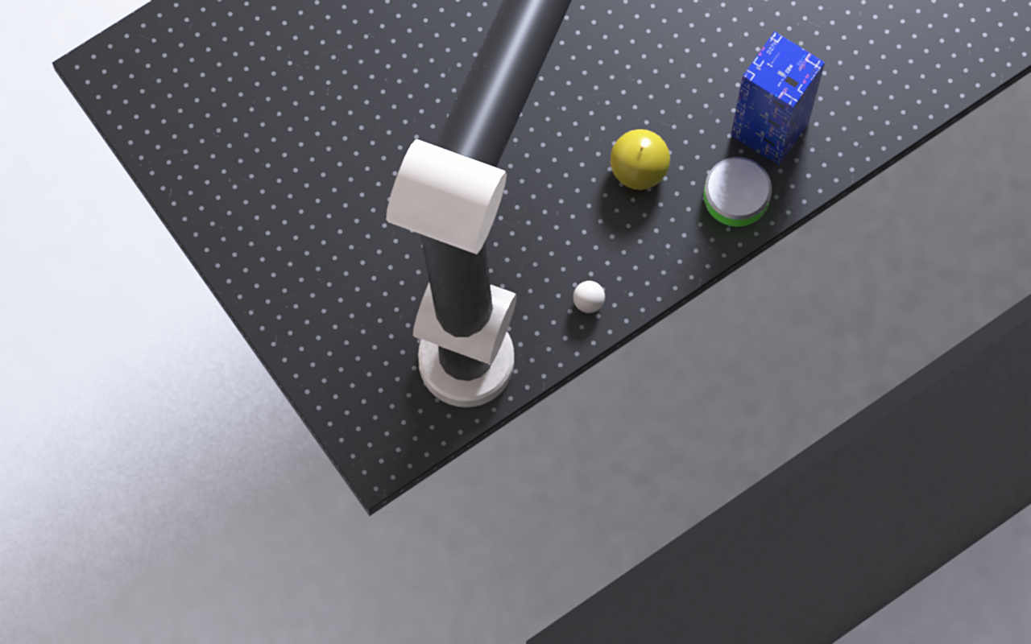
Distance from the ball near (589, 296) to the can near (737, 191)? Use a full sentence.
The can near (737, 191) and the ball near (589, 296) are 0.24 metres apart.
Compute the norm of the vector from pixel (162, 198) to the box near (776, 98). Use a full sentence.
A string stretched from pixel (162, 198) to the box near (776, 98) would measure 0.80 metres.
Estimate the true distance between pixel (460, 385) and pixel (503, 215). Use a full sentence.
The Euclidean distance from pixel (460, 385) to pixel (503, 215) measures 0.25 metres.
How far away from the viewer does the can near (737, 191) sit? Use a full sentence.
The camera sees the can near (737, 191) at a depth of 3.93 metres.
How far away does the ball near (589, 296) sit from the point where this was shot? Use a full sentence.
Relative to the camera, the ball near (589, 296) sits at a depth of 3.88 metres.
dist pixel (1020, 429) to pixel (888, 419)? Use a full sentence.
The segment joining pixel (1020, 429) and pixel (888, 419) has a length of 0.77 metres.
